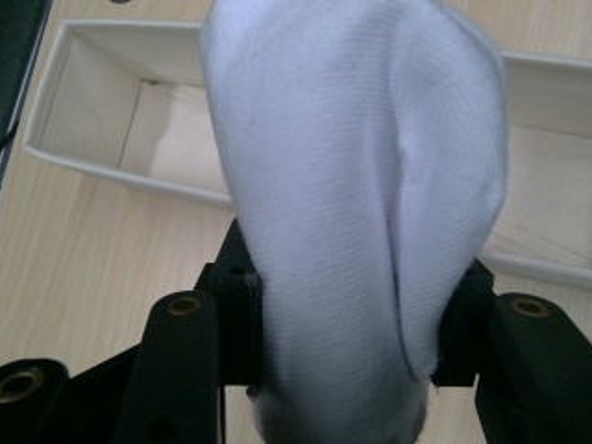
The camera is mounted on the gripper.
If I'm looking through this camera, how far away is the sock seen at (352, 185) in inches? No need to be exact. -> 3
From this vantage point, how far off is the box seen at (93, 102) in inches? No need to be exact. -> 13
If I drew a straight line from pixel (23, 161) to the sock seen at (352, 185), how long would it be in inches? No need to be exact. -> 18
